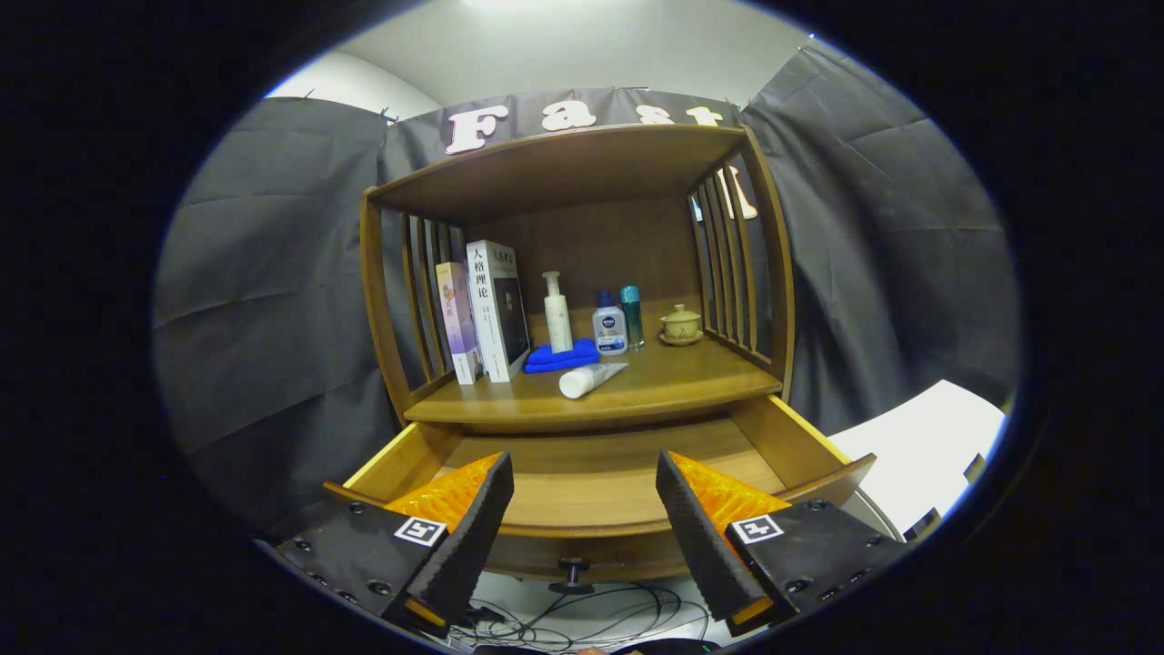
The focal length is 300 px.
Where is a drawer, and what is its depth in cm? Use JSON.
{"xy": [584, 512], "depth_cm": 29.7}
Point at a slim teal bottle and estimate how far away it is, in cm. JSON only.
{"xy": [628, 294], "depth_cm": 56.1}
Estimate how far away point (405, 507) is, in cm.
7.9
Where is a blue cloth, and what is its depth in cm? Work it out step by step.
Position in the image: (543, 360)
Edge pixels: (526, 361), (596, 350)
Size in pixels = sqrt((596 - 526)**2 + (361 - 350)**2) = 71 px
True size ~ 12.8 cm
Distance = focal length * true size / size in pixels = 300 * 12.8 / 71 = 54.1 cm
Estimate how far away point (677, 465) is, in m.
0.12
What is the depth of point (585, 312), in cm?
67.2
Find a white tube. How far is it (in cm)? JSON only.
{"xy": [587, 376], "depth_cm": 38.2}
